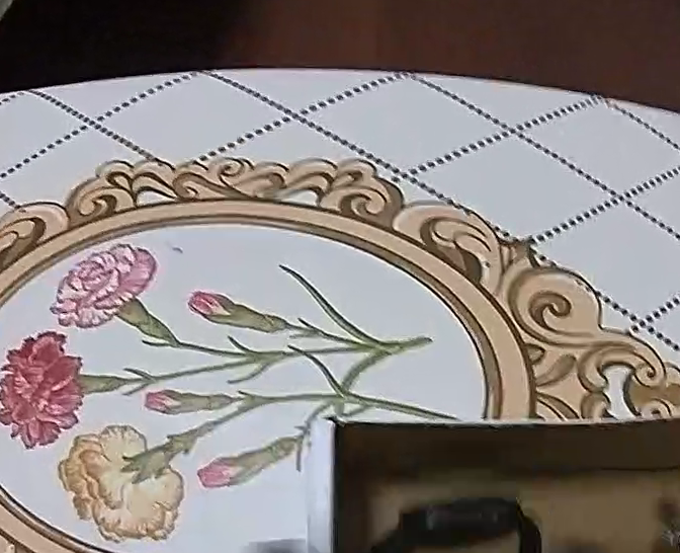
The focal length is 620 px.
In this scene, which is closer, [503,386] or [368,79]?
[503,386]

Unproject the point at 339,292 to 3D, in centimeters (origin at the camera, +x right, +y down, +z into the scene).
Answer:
(0.0, 0.6, 25.2)

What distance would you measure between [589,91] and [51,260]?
2.915 feet

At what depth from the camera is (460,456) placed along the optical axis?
0.188m

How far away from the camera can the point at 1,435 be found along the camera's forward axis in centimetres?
22.5

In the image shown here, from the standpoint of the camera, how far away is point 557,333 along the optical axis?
24.5cm

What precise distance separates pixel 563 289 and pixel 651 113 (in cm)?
13.3

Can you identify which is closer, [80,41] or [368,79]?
[368,79]

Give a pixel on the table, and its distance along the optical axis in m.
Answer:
(520, 178), 0.280 m

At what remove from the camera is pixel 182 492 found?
8.48 inches

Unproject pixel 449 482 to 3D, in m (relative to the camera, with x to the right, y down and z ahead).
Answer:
(0.039, 0.073, 0.211)

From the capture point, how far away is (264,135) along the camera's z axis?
0.951ft

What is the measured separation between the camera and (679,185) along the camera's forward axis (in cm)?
28.4

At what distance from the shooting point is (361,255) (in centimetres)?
26.0

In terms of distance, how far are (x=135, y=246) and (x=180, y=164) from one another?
0.046m

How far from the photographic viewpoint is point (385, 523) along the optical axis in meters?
0.208

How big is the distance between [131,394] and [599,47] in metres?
1.013

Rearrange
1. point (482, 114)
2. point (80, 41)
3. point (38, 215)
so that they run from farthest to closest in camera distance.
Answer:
point (80, 41) > point (482, 114) > point (38, 215)
